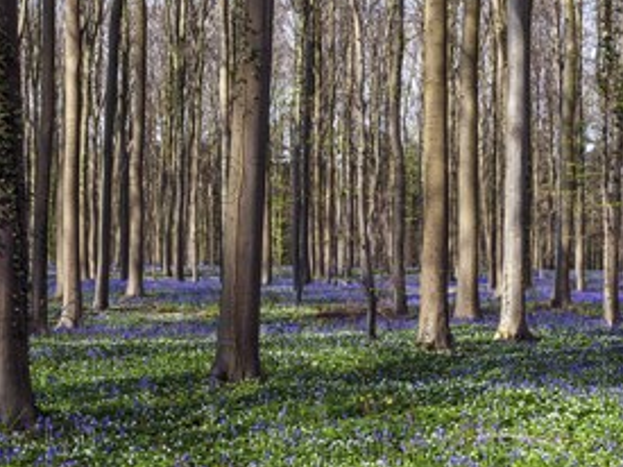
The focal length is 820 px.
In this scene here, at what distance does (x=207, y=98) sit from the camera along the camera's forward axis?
7392 cm

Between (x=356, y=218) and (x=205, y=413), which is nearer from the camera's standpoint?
(x=205, y=413)

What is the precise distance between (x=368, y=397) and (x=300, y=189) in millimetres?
18165

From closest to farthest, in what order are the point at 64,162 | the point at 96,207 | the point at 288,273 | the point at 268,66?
the point at 268,66 < the point at 64,162 < the point at 96,207 < the point at 288,273

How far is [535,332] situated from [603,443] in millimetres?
10804

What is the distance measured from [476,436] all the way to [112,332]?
11.7m

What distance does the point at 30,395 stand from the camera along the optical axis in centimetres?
909

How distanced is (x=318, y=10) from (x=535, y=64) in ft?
102

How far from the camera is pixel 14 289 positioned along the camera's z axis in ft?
29.3

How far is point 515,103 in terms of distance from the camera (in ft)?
55.4

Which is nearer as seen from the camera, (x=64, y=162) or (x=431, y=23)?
(x=431, y=23)

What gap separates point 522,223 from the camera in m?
16.5

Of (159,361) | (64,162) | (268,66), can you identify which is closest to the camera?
(268,66)

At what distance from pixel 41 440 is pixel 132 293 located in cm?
2165

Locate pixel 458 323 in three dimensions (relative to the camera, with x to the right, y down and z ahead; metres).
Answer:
(3.73, 2.26, 20.57)

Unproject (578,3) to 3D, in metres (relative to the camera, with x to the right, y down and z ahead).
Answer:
(10.45, -8.97, 31.77)

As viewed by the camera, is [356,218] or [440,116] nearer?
[440,116]

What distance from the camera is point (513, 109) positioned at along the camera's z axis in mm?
16954

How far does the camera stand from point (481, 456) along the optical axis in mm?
7582

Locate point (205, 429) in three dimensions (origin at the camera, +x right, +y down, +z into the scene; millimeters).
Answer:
(-1143, 2114, 8831)

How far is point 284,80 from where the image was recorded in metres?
57.5

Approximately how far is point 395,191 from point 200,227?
181ft

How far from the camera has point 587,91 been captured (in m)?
56.7
